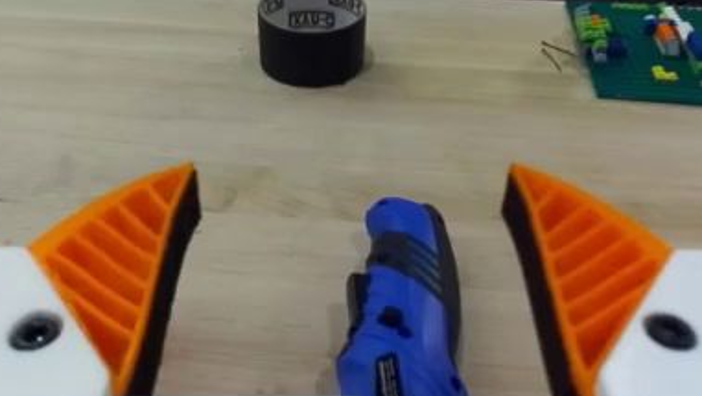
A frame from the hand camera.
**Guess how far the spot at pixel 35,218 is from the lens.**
approximately 39.6 cm

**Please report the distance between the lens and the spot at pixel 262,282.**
approximately 36.7 cm

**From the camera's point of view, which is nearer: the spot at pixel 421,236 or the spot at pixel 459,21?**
the spot at pixel 421,236

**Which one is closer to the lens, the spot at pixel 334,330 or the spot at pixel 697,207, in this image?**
the spot at pixel 334,330

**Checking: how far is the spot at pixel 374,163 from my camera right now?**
approximately 44.4 cm

